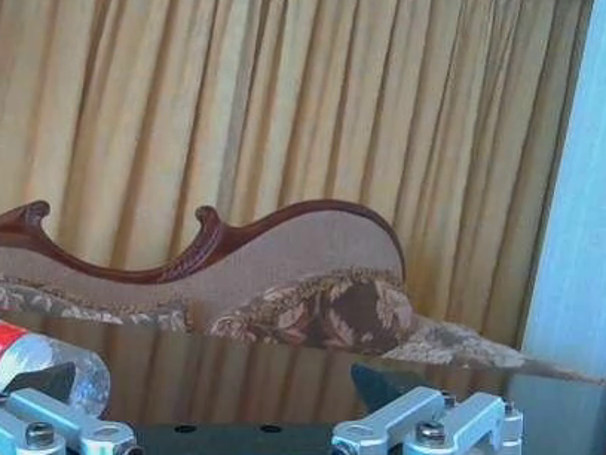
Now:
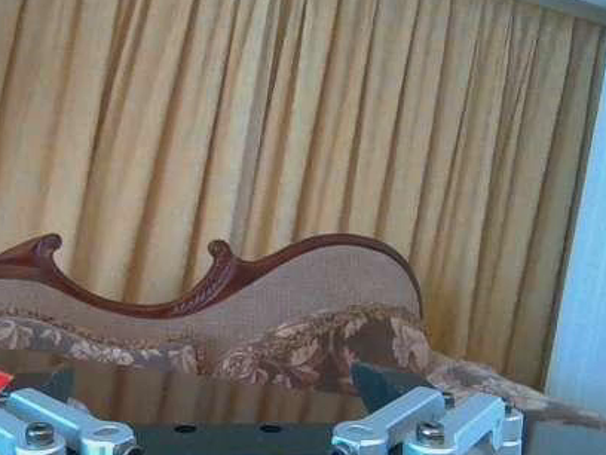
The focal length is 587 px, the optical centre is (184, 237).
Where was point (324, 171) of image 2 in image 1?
[309, 137]
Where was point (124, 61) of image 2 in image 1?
[108, 25]
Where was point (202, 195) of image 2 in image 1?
[189, 161]
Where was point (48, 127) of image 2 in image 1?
[32, 93]
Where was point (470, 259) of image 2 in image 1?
[451, 224]
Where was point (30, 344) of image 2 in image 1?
[21, 310]
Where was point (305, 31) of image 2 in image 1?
out of view
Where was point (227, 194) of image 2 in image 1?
[214, 160]
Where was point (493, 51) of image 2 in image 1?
[478, 16]
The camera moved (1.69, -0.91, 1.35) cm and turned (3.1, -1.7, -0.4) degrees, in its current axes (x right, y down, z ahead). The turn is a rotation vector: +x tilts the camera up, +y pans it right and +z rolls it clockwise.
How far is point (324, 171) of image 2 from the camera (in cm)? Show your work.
In image 1: (309, 137)
Lens distortion: small
With the camera's turn undone = (309, 137) rotated by (-3.1, 1.7, 0.4) degrees = (327, 170)
Shift in x = 327 - 324 = 3 px, too small to triangulate
Depth ≈ 267.3 cm
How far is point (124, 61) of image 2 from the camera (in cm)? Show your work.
In image 1: (108, 25)
Lens distortion: small
With the camera's turn undone = (108, 25) rotated by (-3.1, 1.7, 0.4) degrees = (128, 60)
Shift in x = 128 - 124 = 4 px, too small to triangulate
Depth ≈ 243.0 cm
